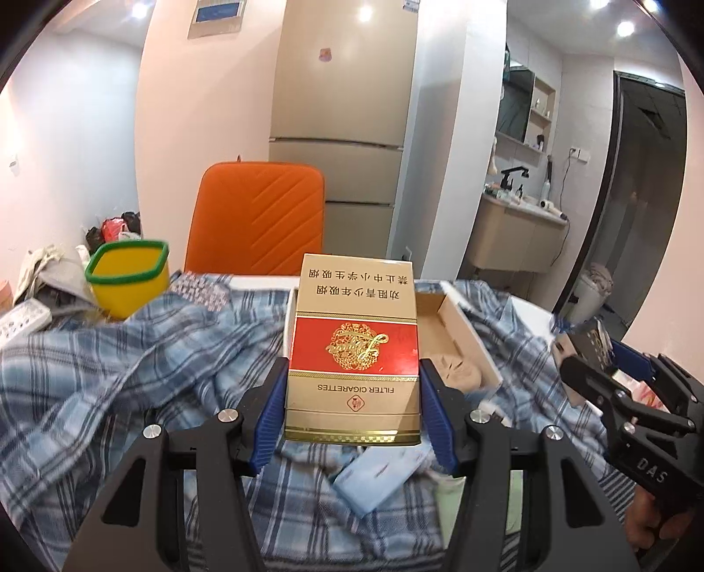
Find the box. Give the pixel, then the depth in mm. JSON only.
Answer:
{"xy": [458, 326], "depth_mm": 366}

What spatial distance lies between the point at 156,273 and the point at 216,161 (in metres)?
1.273

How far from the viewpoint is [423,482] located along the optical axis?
0.655 feet

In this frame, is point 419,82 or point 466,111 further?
point 419,82

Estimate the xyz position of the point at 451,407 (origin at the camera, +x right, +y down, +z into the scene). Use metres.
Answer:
(0.033, 0.037, 0.078)

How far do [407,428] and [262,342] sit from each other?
10.82 inches

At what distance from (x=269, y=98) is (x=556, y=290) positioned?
2.280 m

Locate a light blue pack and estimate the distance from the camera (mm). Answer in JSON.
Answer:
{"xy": [379, 475], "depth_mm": 181}

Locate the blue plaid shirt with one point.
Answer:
(110,374)

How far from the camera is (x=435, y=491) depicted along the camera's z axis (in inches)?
7.47

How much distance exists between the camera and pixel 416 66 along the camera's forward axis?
1122 millimetres

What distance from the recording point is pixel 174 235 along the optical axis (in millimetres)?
1418

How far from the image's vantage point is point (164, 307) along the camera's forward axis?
31.1cm

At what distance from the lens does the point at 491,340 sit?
35.9cm

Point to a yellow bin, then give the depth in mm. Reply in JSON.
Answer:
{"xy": [128, 282], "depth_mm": 270}

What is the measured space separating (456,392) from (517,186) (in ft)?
6.699

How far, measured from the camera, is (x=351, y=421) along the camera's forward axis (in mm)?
94

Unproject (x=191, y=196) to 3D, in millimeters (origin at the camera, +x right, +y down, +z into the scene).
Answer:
(-934, -569, 1316)

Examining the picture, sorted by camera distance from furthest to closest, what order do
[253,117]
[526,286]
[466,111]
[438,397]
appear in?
[526,286], [253,117], [466,111], [438,397]

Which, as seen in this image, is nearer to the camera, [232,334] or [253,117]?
[232,334]

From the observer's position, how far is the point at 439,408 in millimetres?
79
